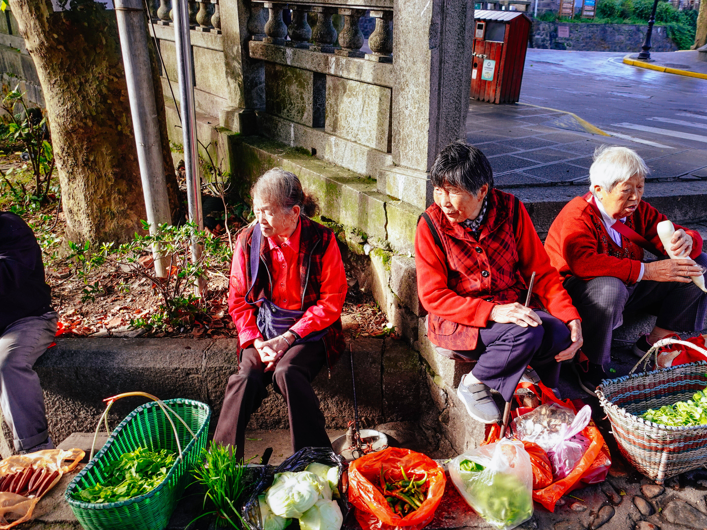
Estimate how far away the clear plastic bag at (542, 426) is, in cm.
304.5
